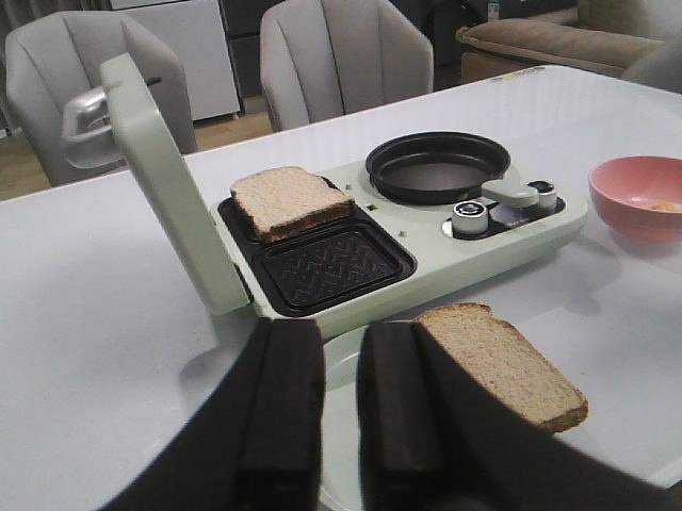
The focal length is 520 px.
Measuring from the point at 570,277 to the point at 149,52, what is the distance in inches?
57.66

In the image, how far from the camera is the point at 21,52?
1.456 meters

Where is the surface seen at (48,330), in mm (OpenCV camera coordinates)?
(-299, 101, 538)

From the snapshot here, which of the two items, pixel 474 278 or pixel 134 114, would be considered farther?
pixel 474 278

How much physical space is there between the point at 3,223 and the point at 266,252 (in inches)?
18.93

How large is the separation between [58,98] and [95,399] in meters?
1.351

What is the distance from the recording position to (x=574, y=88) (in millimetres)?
1006

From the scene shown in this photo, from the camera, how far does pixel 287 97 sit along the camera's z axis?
1.357m

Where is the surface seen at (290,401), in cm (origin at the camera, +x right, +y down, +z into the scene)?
(-0.8, 2.7, 8.4)

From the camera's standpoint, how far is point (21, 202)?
80.9 centimetres

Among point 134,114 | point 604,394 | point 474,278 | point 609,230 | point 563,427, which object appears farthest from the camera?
point 609,230

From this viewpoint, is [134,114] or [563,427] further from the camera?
[563,427]

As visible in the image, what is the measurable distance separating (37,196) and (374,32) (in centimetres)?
96.7

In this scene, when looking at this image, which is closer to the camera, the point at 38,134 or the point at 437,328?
the point at 437,328

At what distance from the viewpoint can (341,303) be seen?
0.432 metres

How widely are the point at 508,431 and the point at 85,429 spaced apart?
1.437 feet

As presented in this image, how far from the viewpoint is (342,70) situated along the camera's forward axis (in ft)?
4.813

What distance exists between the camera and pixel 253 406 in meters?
0.082

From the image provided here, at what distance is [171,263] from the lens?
61.8 centimetres

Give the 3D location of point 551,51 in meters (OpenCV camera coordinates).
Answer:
(0.651, -0.561, 1.638)

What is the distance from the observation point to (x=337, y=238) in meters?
0.526

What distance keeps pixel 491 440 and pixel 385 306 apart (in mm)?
383

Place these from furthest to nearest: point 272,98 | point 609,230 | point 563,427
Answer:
point 272,98, point 609,230, point 563,427
